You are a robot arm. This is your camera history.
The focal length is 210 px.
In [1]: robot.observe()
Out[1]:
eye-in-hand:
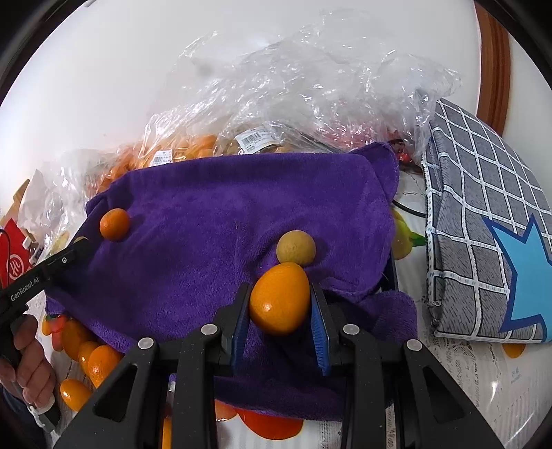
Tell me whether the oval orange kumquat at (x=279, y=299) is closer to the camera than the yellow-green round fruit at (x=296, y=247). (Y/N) Y
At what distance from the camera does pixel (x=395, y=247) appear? Roughly 16.1 centimeters
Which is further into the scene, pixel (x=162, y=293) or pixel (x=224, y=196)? Pixel (x=224, y=196)
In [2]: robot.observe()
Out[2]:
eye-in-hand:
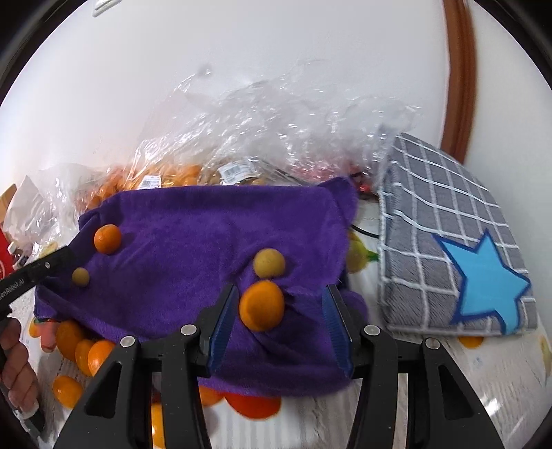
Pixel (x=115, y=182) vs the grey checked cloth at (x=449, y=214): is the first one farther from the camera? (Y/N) Y
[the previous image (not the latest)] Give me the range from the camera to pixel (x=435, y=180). Roughly 15.9 centimeters
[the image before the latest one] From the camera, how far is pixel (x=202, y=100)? Roughly 27.8 centimeters
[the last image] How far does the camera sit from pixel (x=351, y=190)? Roughly 24.0 centimeters
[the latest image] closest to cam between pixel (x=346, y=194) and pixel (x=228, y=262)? Pixel (x=228, y=262)
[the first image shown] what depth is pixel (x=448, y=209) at Roughly 13.9 centimeters
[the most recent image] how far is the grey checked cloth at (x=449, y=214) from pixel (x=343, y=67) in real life Roughly 32.7 centimeters
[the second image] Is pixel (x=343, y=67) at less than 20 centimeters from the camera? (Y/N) N
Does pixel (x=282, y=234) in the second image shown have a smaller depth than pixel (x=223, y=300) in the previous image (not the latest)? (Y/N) N
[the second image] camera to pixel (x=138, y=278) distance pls Roughly 18.4 centimeters
